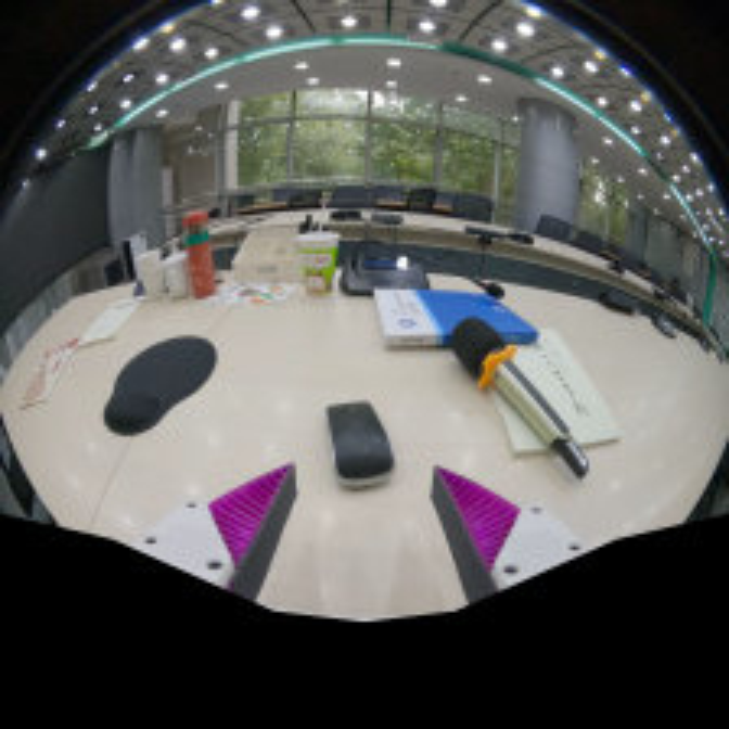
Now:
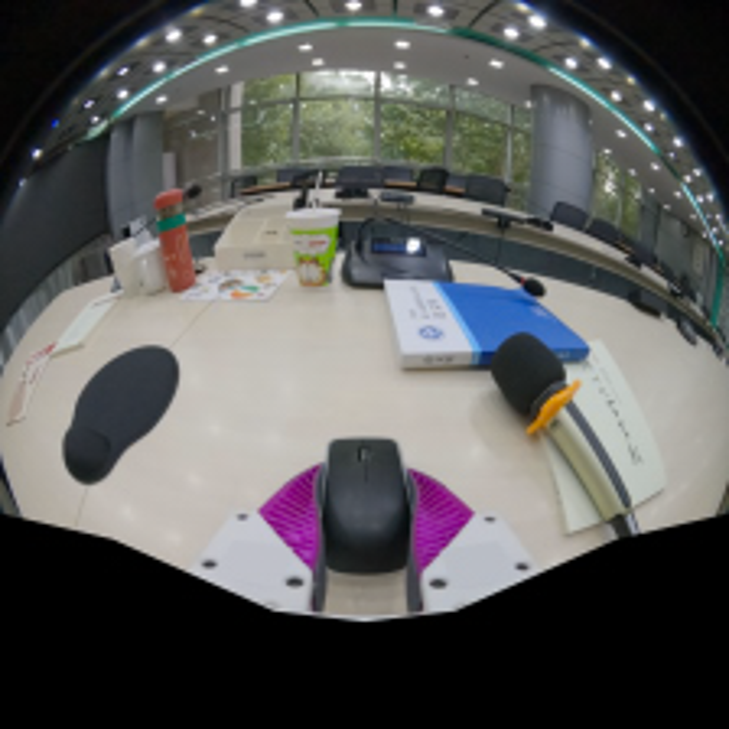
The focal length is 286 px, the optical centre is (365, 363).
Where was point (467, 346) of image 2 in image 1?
[433, 331]
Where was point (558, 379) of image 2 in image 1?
[497, 345]
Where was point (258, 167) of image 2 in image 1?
[253, 186]
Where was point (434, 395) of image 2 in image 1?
[409, 364]
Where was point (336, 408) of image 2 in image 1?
[340, 372]
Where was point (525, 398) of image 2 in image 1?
[474, 361]
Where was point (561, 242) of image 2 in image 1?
[539, 254]
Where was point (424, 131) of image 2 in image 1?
[415, 149]
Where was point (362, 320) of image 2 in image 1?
[357, 318]
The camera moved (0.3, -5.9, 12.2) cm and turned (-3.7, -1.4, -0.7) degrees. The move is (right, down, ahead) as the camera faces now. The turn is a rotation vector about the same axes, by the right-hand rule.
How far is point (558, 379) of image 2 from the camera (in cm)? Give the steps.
In image 1: (497, 345)
Lens distortion: too large to triangulate
Depth ≈ 22.5 cm
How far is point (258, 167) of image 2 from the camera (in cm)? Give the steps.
In image 1: (253, 186)
Lens distortion: too large to triangulate
Depth ≈ 400.7 cm
